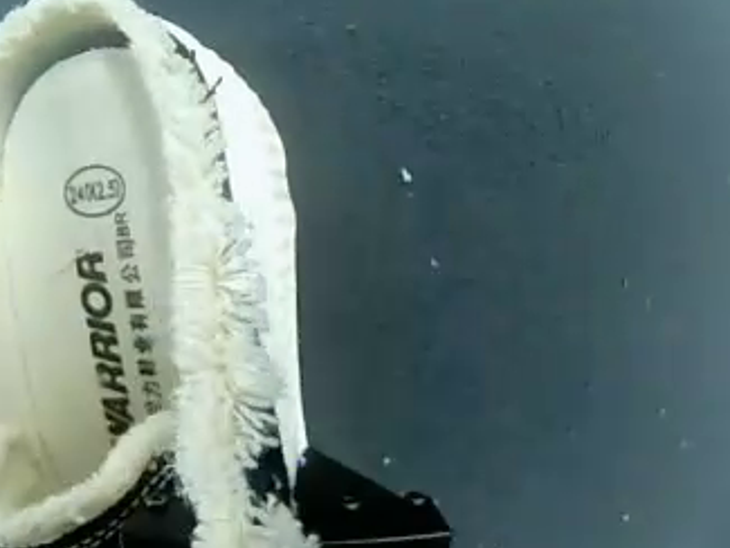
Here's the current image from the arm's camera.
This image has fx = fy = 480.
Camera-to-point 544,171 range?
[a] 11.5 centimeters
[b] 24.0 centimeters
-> a
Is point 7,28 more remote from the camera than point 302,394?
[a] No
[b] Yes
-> a
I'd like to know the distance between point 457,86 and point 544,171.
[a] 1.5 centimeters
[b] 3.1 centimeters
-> b
